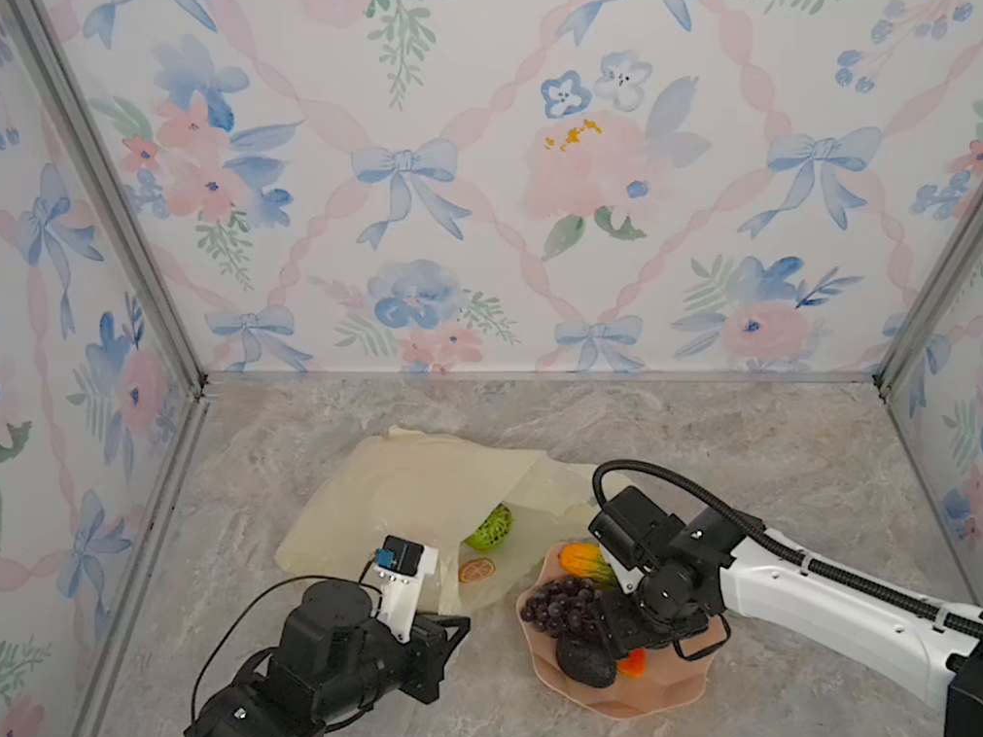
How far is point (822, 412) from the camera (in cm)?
120.3
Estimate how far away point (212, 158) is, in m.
0.984
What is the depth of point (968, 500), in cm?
108.6
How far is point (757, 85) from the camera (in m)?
0.919
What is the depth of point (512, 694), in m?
0.896
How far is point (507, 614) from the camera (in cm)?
95.7
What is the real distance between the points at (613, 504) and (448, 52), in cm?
59.8
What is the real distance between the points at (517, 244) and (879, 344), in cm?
65.1
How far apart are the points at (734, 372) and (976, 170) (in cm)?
45.0
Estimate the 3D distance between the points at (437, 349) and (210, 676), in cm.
76.0
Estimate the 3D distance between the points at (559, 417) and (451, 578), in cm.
49.3
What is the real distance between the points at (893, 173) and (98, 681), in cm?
127.2
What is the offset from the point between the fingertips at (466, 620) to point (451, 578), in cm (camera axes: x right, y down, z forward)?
-1.6, -4.4, 0.6
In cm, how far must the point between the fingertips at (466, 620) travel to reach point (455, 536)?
9.4
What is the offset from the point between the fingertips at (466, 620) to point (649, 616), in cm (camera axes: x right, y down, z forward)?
18.7, -1.1, -3.1
